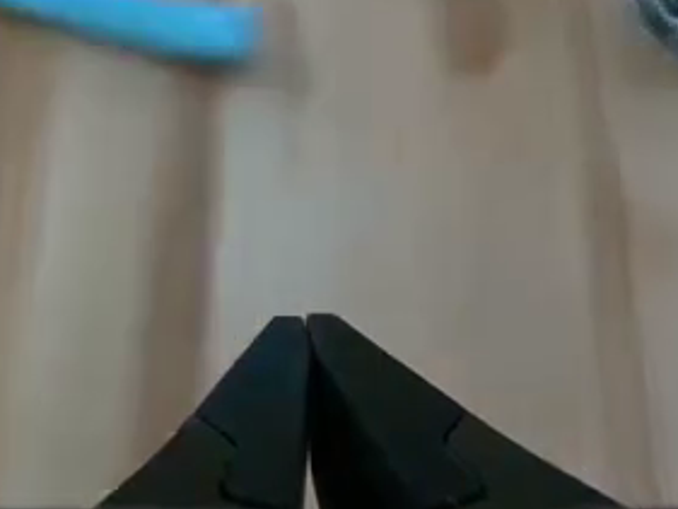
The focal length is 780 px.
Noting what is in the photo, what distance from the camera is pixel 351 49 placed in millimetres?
200

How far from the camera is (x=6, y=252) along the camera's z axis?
0.17 meters

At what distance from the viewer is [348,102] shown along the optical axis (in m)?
0.20

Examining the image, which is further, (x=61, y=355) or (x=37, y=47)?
(x=37, y=47)

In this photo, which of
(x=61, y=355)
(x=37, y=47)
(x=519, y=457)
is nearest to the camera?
(x=519, y=457)

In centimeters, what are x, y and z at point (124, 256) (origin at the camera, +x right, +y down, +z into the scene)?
(-5.0, 0.1, 17.7)

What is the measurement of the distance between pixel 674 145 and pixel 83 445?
157mm

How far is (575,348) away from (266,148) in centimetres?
8.4

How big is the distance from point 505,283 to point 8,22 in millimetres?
140

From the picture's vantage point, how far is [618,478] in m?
0.18

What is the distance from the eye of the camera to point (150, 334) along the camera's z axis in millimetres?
173

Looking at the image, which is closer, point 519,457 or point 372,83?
point 519,457

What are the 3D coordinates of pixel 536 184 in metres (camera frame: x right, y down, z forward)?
(0.047, -0.017, 0.195)

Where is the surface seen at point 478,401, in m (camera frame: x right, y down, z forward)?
(0.030, 0.032, 0.178)

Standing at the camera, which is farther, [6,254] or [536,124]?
[536,124]

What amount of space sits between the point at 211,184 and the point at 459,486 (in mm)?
132

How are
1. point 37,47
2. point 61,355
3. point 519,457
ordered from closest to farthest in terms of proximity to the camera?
point 519,457 < point 61,355 < point 37,47

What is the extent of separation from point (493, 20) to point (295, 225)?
0.08 metres

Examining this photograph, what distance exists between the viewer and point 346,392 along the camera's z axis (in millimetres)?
82

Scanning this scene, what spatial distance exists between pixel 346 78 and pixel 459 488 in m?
0.15

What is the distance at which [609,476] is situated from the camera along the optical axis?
0.18 meters

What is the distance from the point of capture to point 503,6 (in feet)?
0.69

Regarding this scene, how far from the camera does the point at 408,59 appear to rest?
201mm
